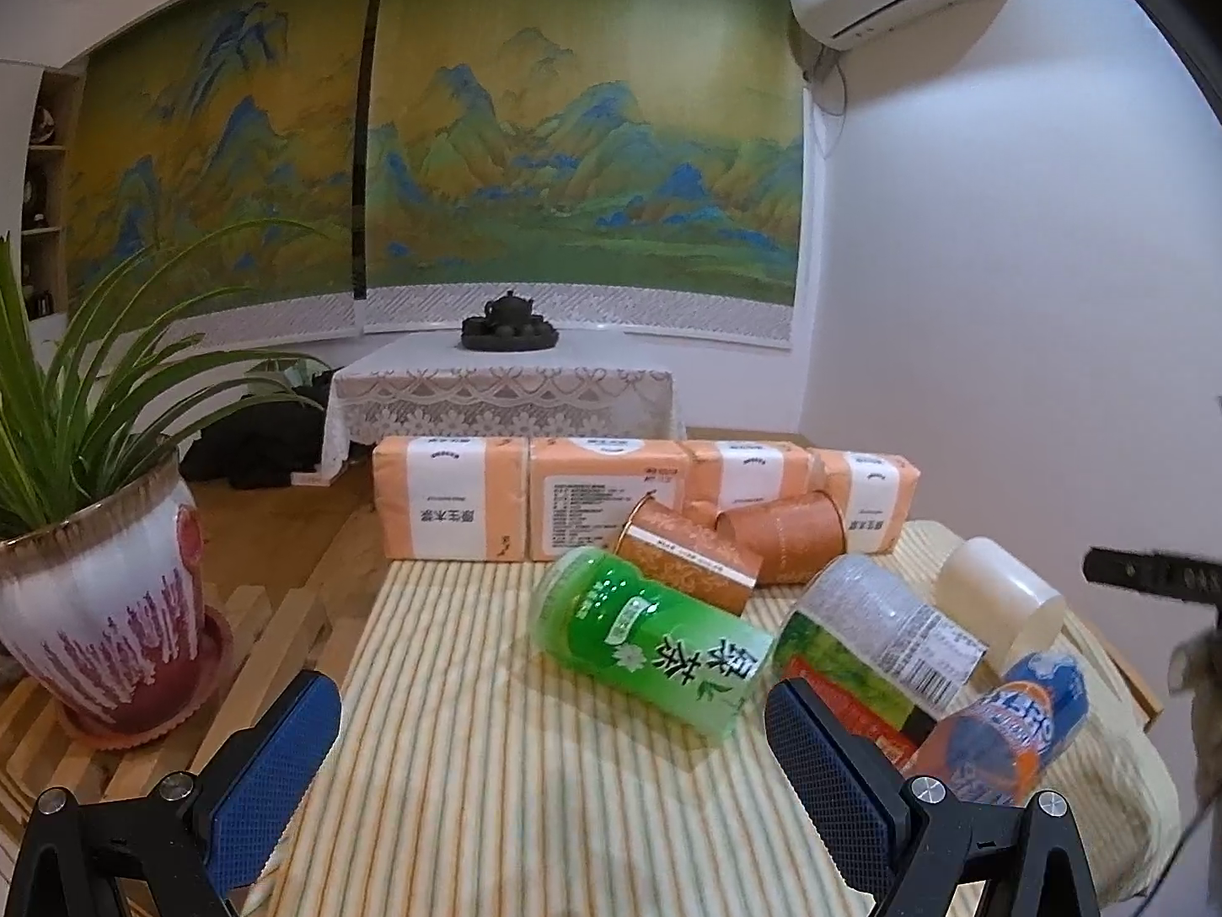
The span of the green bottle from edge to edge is 0.055 meters.
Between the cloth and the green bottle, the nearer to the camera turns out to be the cloth.
